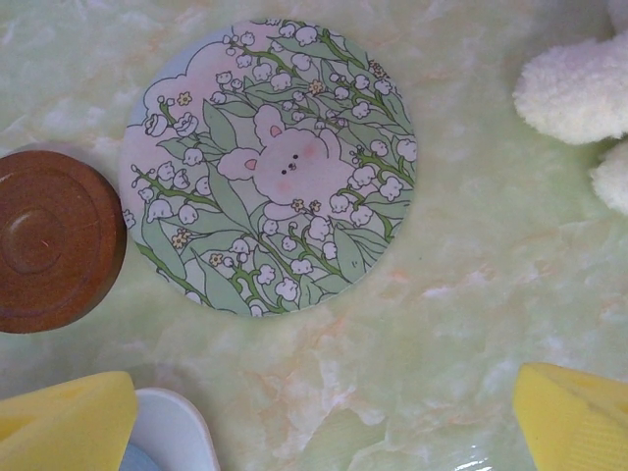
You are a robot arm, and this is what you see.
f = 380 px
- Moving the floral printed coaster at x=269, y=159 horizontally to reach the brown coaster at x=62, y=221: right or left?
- Left
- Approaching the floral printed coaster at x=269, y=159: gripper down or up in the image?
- Up
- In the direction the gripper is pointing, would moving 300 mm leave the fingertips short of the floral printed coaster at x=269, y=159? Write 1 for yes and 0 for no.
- 0
